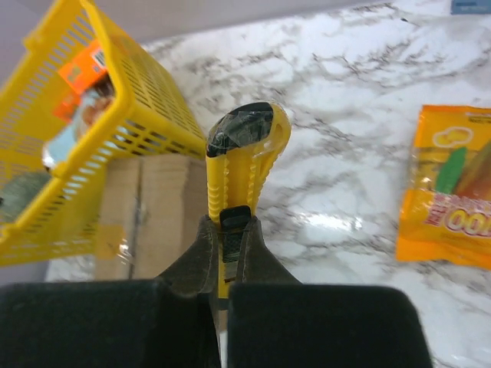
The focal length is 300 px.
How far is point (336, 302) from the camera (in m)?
0.034
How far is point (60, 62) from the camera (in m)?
0.580
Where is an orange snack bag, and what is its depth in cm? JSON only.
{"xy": [446, 211], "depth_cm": 31.4}
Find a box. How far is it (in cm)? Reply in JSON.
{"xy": [154, 206], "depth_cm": 39.2}
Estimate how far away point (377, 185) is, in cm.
42.7
